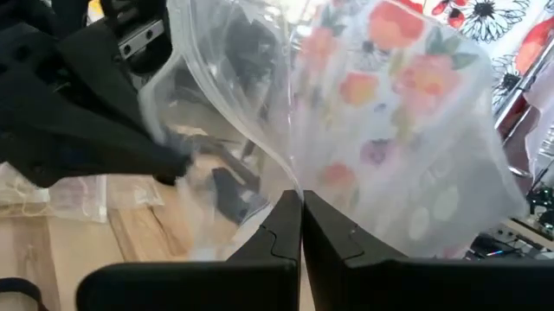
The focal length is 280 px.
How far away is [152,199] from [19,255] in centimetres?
20.1

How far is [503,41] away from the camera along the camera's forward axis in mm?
981

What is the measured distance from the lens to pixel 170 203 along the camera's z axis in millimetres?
505

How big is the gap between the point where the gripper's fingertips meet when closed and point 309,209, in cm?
2.2

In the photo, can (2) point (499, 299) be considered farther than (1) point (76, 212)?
No

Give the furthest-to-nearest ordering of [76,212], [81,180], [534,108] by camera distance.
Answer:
1. [534,108]
2. [81,180]
3. [76,212]

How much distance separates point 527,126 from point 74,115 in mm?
1413

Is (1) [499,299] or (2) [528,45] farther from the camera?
(2) [528,45]

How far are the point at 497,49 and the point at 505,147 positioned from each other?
387 millimetres

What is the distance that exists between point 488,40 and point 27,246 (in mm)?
1370

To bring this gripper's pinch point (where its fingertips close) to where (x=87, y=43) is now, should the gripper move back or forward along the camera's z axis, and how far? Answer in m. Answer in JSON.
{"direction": "forward", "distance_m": 0.030}

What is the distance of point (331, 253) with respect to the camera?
0.218 ft

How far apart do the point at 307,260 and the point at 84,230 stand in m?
0.395

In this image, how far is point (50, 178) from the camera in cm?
13.4

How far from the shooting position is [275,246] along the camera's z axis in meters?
0.064

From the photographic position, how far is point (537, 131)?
41.84 inches

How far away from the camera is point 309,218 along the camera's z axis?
0.281ft

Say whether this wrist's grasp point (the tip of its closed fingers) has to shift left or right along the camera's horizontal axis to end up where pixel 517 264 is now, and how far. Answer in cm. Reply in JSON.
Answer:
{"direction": "right", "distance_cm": 2.1}

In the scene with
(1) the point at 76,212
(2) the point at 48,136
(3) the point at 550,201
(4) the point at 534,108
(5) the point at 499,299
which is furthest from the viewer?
(3) the point at 550,201

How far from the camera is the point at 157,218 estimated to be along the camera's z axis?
0.452 metres

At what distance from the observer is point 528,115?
41.06 inches

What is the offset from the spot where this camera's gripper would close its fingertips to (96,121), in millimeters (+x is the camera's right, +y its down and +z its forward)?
(-90, -34, 15)

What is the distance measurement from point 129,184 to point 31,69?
0.418m

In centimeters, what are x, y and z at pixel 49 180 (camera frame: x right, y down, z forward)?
(-10.9, 1.2, 13.5)

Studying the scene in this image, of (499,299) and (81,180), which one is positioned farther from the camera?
(81,180)

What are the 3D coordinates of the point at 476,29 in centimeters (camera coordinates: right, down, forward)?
(75.5, -47.3, 104.1)

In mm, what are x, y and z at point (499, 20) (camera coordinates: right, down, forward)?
(801, -485, 994)
